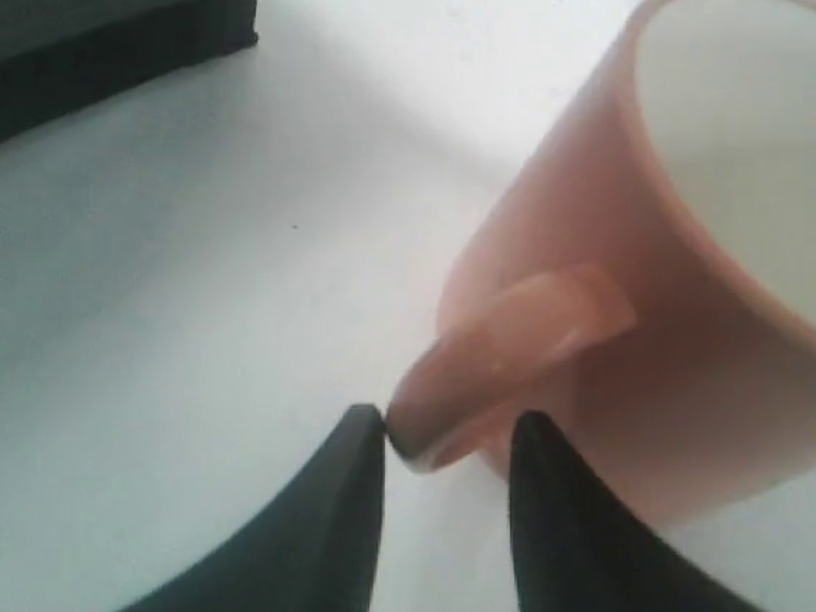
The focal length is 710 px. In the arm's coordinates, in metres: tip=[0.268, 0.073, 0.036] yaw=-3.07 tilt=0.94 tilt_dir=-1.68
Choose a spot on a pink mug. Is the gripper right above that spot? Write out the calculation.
Pink mug: pixel (690, 361)
Spot straight below the gripper: (407, 550)
Gap right in the picture ≈ 0.026 m
Gap up in the picture ≈ 0.013 m
Picture right, in the arm's axes = (cos(yaw), sin(yaw)) = (cos(-3.07), sin(-3.07)) = (-0.997, -0.072)
Picture up, in the arm's axes = (-sin(yaw), cos(yaw)) = (0.072, -0.997)
Move = gap right × picture right + gap up × picture up = 0.026 × (-0.997, -0.072) + 0.013 × (0.072, -0.997) = (-0.025, -0.015) m
Goal = tip + move = (0.268, 0.073) + (-0.025, -0.015) = (0.243, 0.058) m
Distance to move = √((-0.025)² + (-0.015)²) = 0.029 m
Lined up (within 0.02 m)? 0.029 ≥ 0.02, so no
